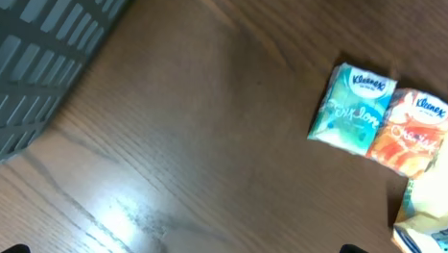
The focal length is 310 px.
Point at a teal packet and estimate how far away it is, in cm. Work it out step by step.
Position in the image: (361, 90)
Endpoints: (337, 147), (367, 71)
Size in pixels = √((367 − 337)² + (147 − 71)²) = 82 px
Physical size ≈ 7.3 cm
Depth = focal length × physical size / size in pixels = 310 × 7.3 / 82 = 27.6 cm
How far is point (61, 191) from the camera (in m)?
0.335
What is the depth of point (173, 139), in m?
0.324
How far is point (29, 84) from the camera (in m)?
0.224
